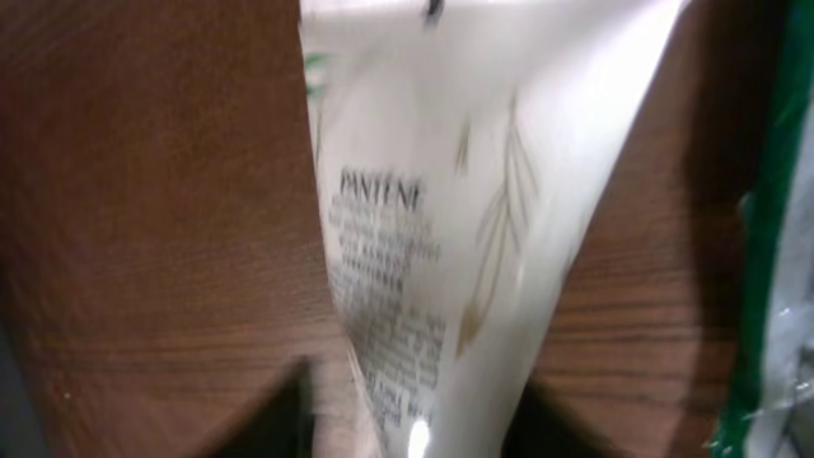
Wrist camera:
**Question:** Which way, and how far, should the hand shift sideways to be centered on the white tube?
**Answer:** 0.6 inches right

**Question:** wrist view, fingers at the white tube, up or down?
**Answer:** up

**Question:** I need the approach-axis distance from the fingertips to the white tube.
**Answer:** about 1.0 inches

